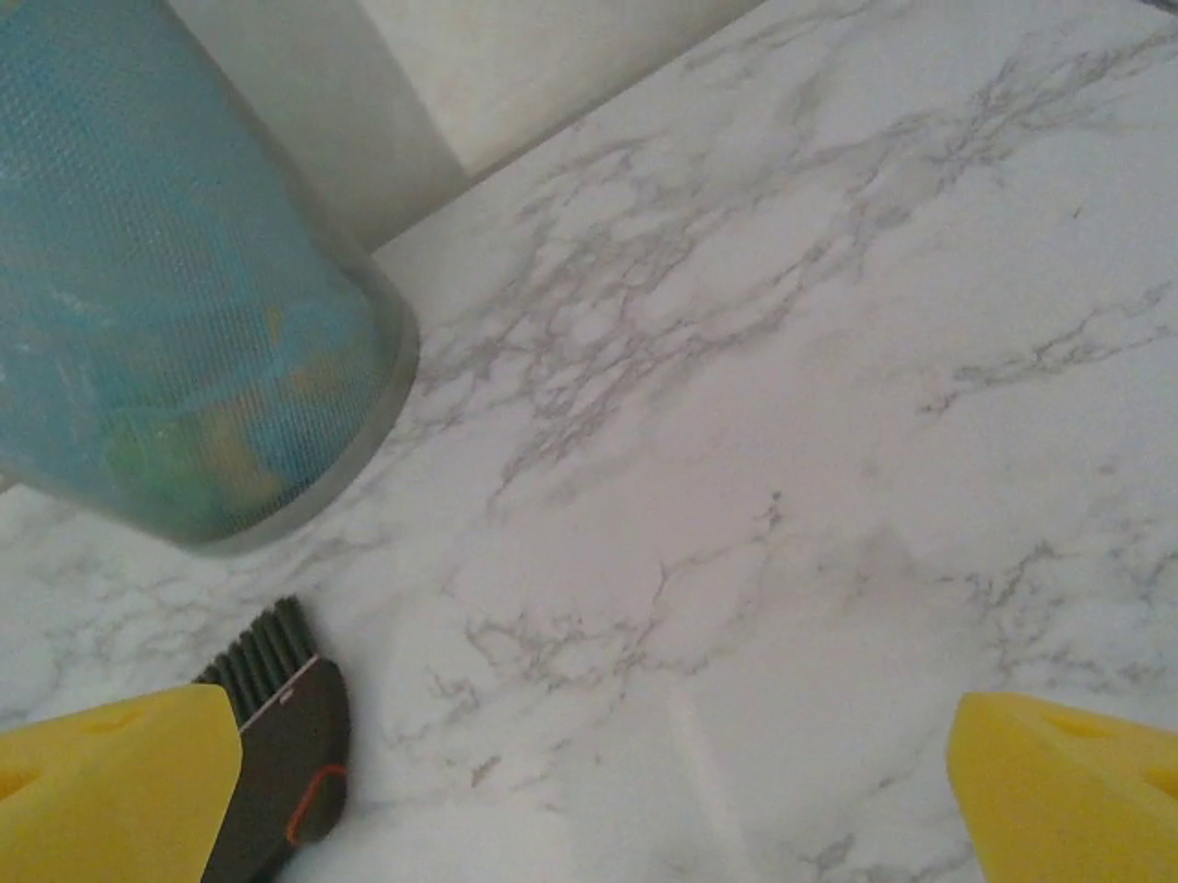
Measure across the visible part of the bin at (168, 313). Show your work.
Actual size ≈ 25.6 cm
Edges: (208, 56), (208, 554)
Size in the image = 554 − 56 = 498 px
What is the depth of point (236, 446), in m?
0.338
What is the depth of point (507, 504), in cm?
34.9
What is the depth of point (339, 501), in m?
0.403
